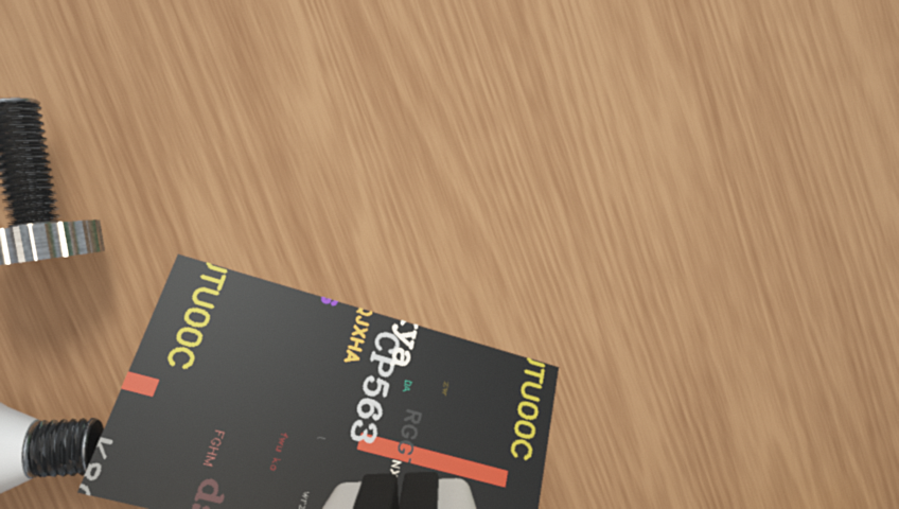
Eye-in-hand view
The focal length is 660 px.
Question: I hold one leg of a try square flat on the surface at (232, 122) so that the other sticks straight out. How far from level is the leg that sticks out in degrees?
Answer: 90

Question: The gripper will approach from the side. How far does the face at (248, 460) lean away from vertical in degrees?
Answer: 66

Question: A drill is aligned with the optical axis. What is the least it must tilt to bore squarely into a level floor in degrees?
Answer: 10

